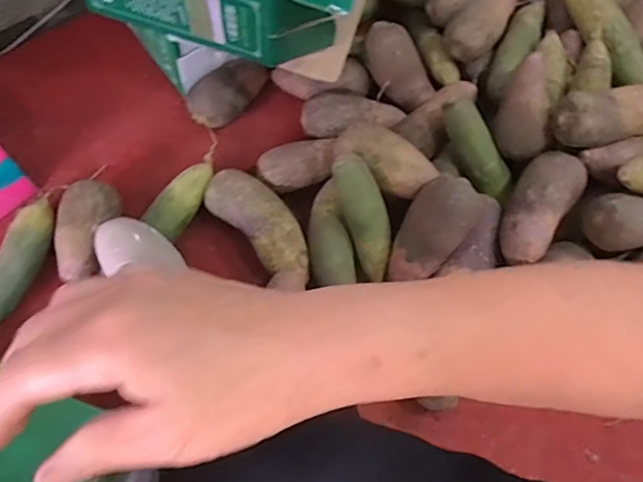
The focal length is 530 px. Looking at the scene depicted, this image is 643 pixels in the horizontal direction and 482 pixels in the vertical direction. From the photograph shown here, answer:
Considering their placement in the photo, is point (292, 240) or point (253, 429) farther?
point (292, 240)

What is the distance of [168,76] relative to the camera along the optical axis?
858 mm

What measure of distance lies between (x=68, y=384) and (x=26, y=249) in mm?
611

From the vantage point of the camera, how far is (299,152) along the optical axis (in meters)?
0.757

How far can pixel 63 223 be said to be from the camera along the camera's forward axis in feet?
2.271

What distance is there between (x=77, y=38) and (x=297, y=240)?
21.88 inches

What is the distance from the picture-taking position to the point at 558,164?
686 mm

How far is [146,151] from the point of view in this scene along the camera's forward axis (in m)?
0.817

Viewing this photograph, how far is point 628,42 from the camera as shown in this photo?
2.561 ft

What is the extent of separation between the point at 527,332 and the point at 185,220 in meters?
0.583

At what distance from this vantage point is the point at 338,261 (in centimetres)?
69.3

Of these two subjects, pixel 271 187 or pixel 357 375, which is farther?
pixel 271 187

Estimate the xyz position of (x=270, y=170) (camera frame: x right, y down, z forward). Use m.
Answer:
(-0.072, -0.100, 0.741)

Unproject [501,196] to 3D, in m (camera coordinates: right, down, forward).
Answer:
(0.257, -0.064, 0.750)

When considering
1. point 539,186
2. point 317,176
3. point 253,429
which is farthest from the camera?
point 317,176

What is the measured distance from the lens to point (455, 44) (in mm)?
791

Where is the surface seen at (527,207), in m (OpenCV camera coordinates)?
(0.264, -0.043, 0.673)

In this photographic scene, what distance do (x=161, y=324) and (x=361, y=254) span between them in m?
0.547

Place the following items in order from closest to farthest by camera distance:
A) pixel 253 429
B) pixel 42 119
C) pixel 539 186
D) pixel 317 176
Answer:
pixel 253 429
pixel 539 186
pixel 317 176
pixel 42 119

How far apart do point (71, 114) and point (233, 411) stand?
2.641ft

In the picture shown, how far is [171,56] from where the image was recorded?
0.797 meters

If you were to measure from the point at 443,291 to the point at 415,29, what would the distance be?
776 mm

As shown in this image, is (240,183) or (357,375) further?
(240,183)
